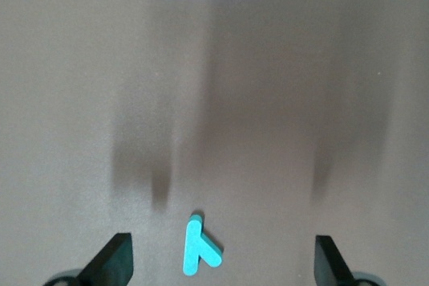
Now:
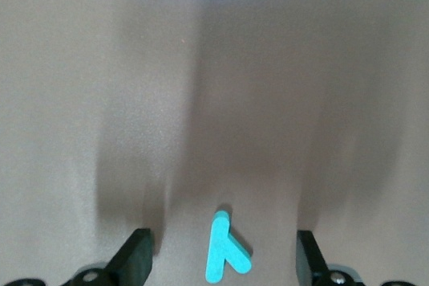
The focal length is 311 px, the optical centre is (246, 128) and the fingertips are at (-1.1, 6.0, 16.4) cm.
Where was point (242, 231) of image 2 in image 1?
[214, 231]
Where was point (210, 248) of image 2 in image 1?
[186, 246]
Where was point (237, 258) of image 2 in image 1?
[209, 254]
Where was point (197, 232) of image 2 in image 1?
[176, 233]
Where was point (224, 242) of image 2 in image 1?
[198, 241]
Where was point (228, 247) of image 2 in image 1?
[201, 245]
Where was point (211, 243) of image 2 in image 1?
[186, 241]
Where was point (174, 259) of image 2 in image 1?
[157, 256]
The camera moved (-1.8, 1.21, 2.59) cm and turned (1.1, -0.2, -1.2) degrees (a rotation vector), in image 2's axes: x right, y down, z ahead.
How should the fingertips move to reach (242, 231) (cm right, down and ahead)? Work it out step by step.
In image 1: (214, 231)
Lens distortion: small
Corrected for the turn = (214, 231) rotated by (-1.1, 0.2, 1.2) degrees = (213, 237)
Disparity in x = 213 − 242 = -29 px
Pixels from centre = 213 − 246 = -33 px
Depth = (focal length × move right − pixels from centre × move ahead) ÷ disparity = (311 × (-1.8) − (-33) × 2.59) ÷ (-29) = (-559.8 − (-85.47)) ÷ (-29) = -474.33 ÷ (-29) = 16.4 cm
Right of the camera = (x − centre x) × depth ÷ focal length = (242 − 246) × 16.4 ÷ 311 = -0.2 cm
Down from the camera = (y − centre y) × depth ÷ focal length = (231 − 128) × 16.4 ÷ 311 = 5.4 cm
From the fingertips = (right, down, depth) − fingertips = (-0.2, 5.4, 16.4) − (-1.1, 6.0, 16.4) = (0.9, -0.6, 0.0) cm
Would closing now pinch that exact spot? yes
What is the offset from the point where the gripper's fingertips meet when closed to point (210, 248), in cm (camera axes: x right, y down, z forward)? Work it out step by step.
In image 1: (186, 246)
Lens distortion: small
Corrected for the turn = (186, 246) rotated by (-1.1, 0.2, 1.2) degrees = (184, 252)
Disparity in x = 184 − 210 = -26 px
Pixels from centre = 184 − 246 = -62 px
Depth = (focal length × move right − pixels from centre × move ahead) ÷ disparity = (311 × (-1.8) − (-62) × 2.59) ÷ (-26) = (-559.8 − (-160.58)) ÷ (-26) = -399.22 ÷ (-26) = 15.4 cm
Right of the camera = (x − centre x) × depth ÷ focal length = (210 − 246) × 15.4 ÷ 311 = -1.8 cm
Down from the camera = (y − centre y) × depth ÷ focal length = (248 − 128) × 15.4 ÷ 311 = 5.9 cm
From the fingertips = (right, down, depth) − fingertips = (-1.8, 5.9, 15.4) − (-1.1, 6.0, 16.4) = (-0.7, -0.1, -1.0) cm
Would closing now pinch that exact spot? yes
